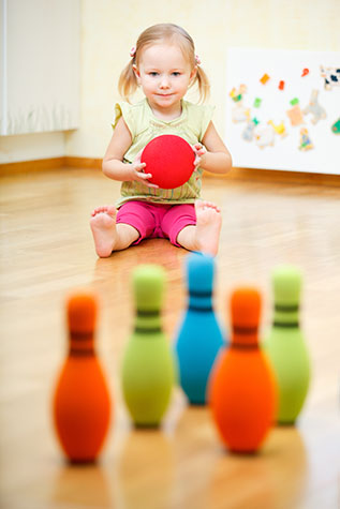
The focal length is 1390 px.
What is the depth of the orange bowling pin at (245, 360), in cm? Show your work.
Endpoints: (242, 287), (242, 453)
Actual size ≈ 23.3 cm
Size in pixels = 453 - 287 = 166 px
Distance = focal length * actual size / size in pixels = 1390 * 23.3 / 166 = 195.1 cm
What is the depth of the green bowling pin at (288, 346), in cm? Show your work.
Endpoints: (278, 269), (293, 425)
Actual size ≈ 23.2 cm
Size in pixels = sqrt((293 - 278)^2 + (425 - 269)^2) = 157 px
Distance = focal length * actual size / size in pixels = 1390 * 23.2 / 157 = 205.4 cm
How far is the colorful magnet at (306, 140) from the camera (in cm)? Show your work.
Endpoints: (305, 127), (303, 151)
Actual size ≈ 8.0 cm
Size in pixels = sqrt((305 - 303)^2 + (151 - 127)^2) = 24 px
Distance = focal length * actual size / size in pixels = 1390 * 8.0 / 24 = 463.3 cm
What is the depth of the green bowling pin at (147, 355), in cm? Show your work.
Endpoints: (148, 265), (147, 427)
Actual size ≈ 23.6 cm
Size in pixels = sqrt((148 - 147)^2 + (427 - 265)^2) = 162 px
Distance = focal length * actual size / size in pixels = 1390 * 23.6 / 162 = 202.5 cm
